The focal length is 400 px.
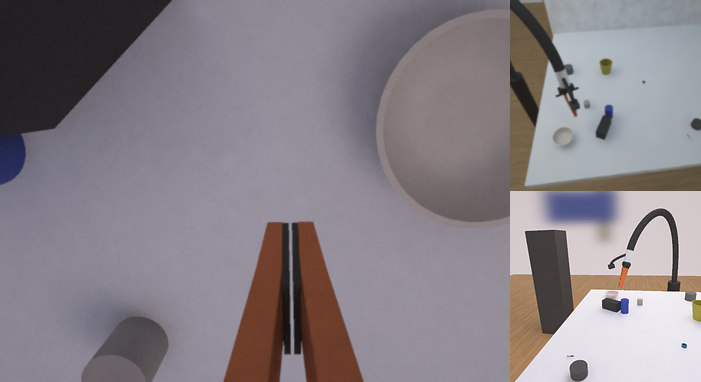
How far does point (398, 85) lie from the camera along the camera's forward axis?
16.6 cm

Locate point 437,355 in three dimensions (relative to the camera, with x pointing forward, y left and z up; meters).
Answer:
(0.213, -0.100, -0.090)

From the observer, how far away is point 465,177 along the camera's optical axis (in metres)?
0.184

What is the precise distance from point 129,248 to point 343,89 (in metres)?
0.136

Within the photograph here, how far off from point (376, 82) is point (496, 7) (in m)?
0.060

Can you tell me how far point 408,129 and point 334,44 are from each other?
0.052 m

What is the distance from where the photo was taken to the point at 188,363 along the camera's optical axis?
0.753ft

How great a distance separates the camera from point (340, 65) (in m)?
0.184

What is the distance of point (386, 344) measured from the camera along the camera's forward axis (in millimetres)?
214

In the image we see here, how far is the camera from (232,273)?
0.701 ft

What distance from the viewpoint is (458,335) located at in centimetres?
20.9

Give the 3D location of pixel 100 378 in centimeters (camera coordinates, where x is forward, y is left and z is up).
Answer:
(19.7, 7.3, -8.9)

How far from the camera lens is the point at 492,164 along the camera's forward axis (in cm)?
18.1

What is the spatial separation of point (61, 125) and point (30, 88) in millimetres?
51

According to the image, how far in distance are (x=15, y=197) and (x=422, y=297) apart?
21.7cm

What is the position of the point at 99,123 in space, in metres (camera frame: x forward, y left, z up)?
(0.202, 0.075, 0.033)

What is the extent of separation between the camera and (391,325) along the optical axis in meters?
0.212
